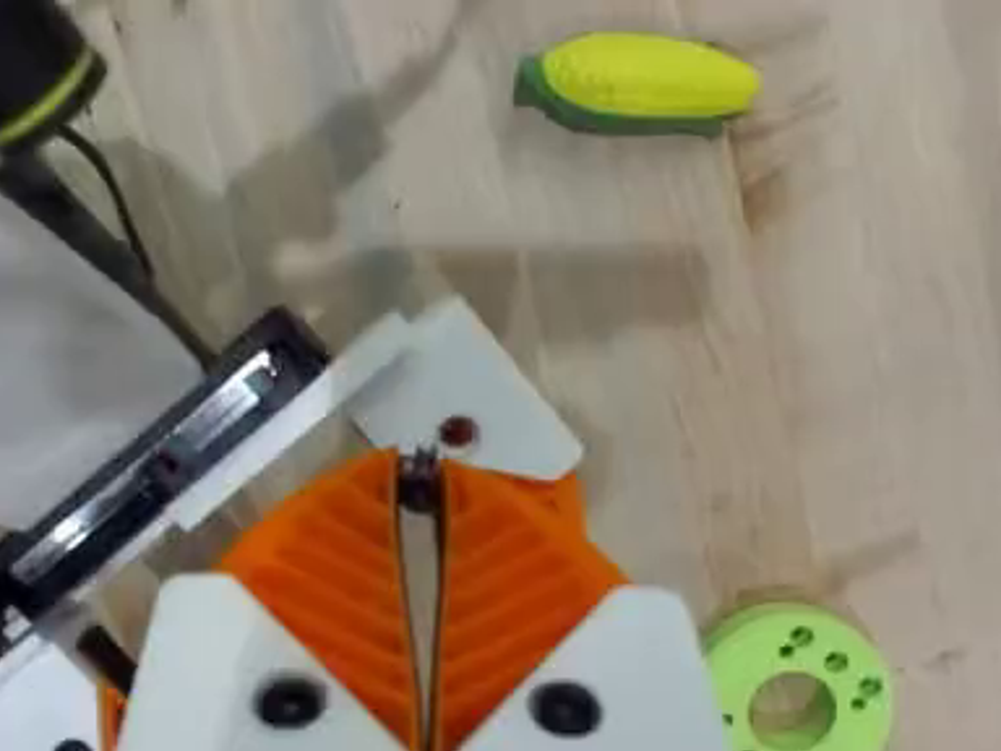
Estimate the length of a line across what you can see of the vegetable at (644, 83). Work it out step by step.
Physical size ≈ 9.4 cm
Edge pixels: (514, 80), (759, 86)
Size in the image = √((759 - 514)² + (86 - 80)²) = 245 px
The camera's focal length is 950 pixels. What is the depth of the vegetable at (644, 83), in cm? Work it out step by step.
Distance from the camera = focal length × physical size / size in the image = 950 × 9.4 / 245 = 36.4 cm
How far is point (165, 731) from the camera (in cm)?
11.5
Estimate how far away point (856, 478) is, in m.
0.412
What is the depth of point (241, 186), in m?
0.394
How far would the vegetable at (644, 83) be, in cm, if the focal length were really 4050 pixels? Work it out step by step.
Distance from the camera = focal length × physical size / size in the image = 4050 × 9.4 / 245 = 155.4 cm
